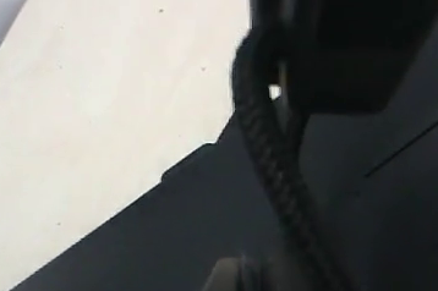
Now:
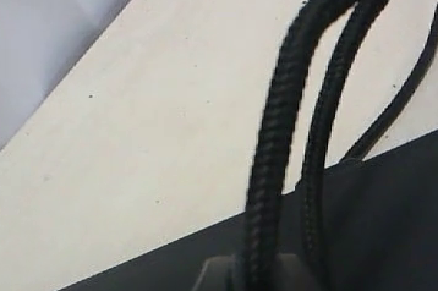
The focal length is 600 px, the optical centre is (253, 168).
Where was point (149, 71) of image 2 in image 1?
[32, 104]
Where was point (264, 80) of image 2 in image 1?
[137, 90]
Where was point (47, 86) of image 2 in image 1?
out of view
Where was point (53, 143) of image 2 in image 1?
out of view
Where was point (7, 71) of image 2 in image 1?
out of view
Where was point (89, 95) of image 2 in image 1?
out of view
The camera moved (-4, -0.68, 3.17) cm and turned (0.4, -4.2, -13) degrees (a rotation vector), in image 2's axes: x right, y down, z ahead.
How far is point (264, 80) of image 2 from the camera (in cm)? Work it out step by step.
Match in image 1: (137, 90)
Lens distortion: small
With the camera's turn undone = (137, 90) rotated by (-0.4, 4.2, 13) degrees = (202, 76)
Parallax in x = 202 − 264 = -62 px
Pixels from centre = 202 − 253 = -51 px
Depth = (focal length × move right − pixels from centre × move ahead) ÷ parallax = (600 × (-4) − (-51) × 3.17) ÷ (-62) = (-2400 − (-161.67)) ÷ (-62) = -2238.33 ÷ (-62) = 36.1 cm
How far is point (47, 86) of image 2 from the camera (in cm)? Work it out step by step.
Match in image 1: out of view, so can't triangulate
Depth by eye ≈ 41.2 cm
